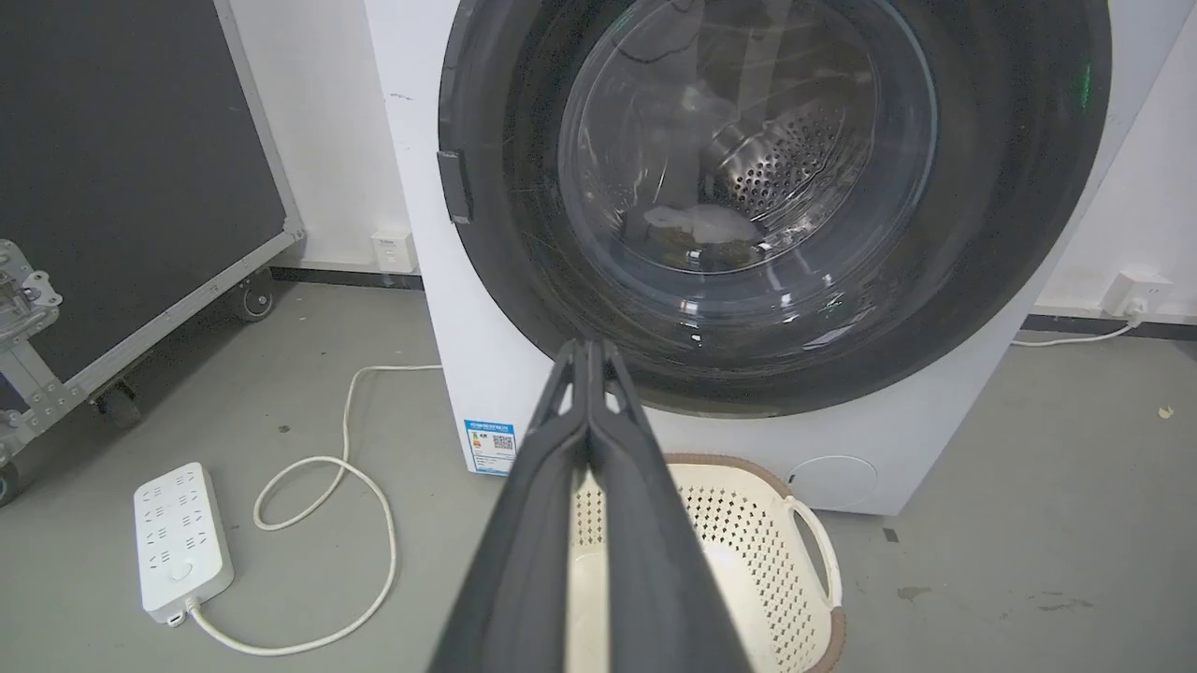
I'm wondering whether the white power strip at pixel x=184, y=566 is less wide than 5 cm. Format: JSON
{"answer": false}

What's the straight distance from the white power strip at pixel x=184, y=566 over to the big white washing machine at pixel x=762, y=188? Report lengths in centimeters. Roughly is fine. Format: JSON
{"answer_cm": 82}

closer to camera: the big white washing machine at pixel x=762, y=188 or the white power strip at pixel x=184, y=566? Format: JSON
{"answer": "big white washing machine"}

